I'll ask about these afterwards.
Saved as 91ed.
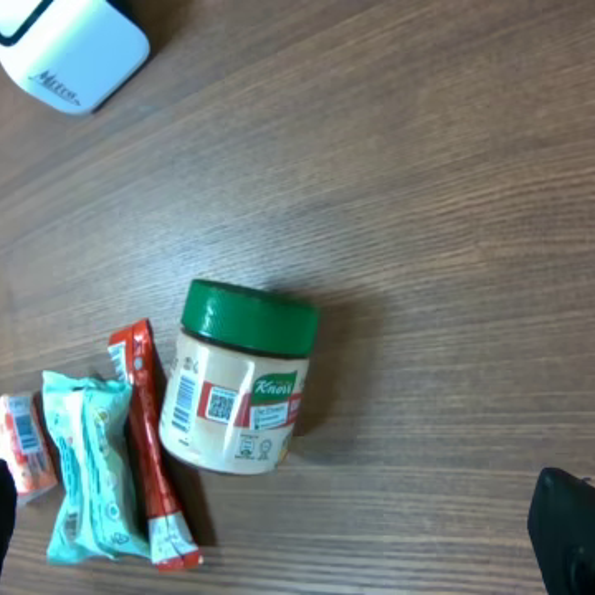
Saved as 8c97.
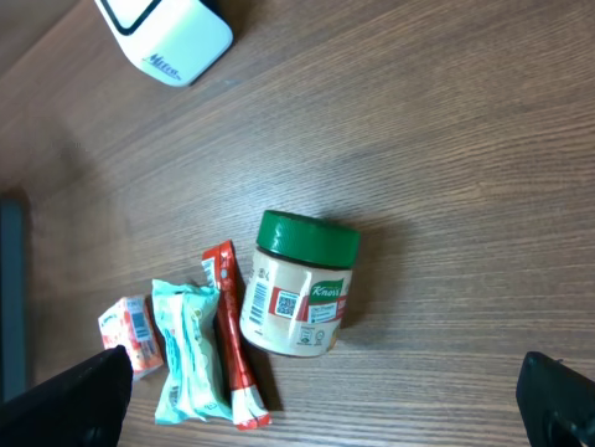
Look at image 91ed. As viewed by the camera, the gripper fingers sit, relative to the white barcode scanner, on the right.
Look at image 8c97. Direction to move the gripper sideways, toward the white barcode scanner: left.
